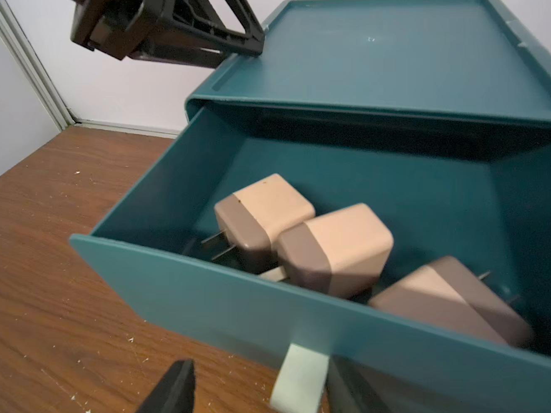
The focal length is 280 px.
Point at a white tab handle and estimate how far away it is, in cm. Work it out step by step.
Pixel: (299, 383)
Endpoints: (277, 377), (322, 393)
Span in the image = √((322 − 277)² + (393 − 377)²) = 48 px
Actual span ≈ 1.6 cm
Distance = focal length × actual span / span in the image = 280 × 1.6 / 48 = 9.3 cm
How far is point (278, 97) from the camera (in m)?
0.156
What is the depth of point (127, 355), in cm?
30.0
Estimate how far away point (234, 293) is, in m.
0.097
